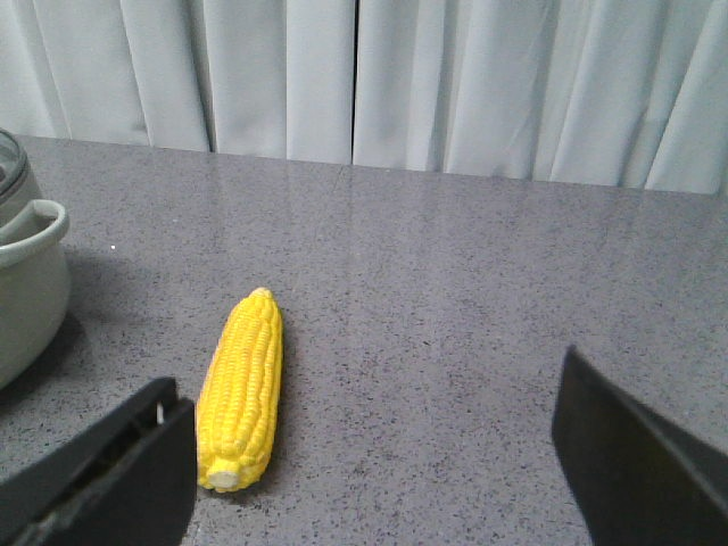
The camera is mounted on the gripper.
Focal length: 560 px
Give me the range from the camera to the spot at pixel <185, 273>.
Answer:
53.0 centimeters
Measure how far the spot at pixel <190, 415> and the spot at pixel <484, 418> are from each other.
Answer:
31.4 centimeters
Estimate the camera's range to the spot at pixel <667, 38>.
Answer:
65.5 centimeters
